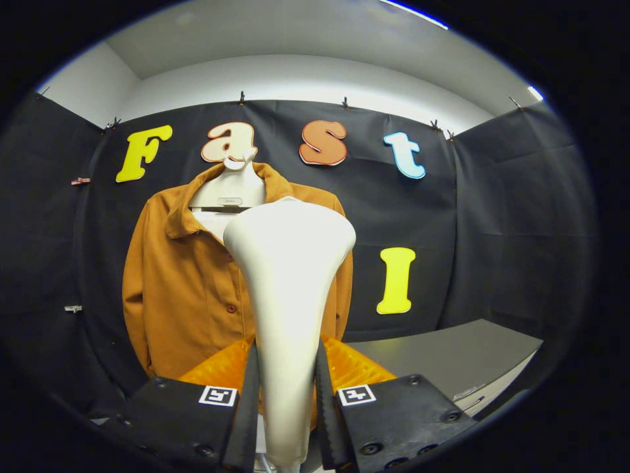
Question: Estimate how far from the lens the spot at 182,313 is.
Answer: around 27.1 cm

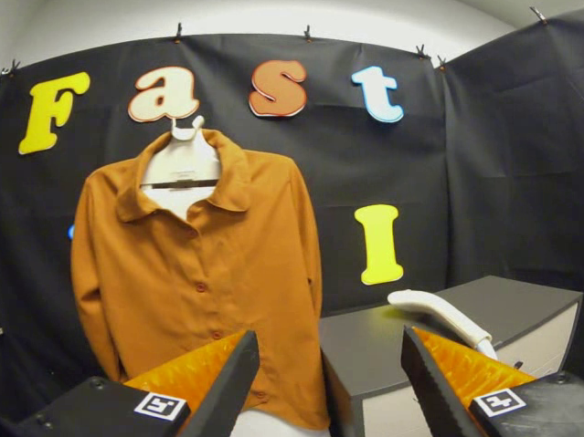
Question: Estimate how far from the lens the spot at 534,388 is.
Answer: around 5.5 cm

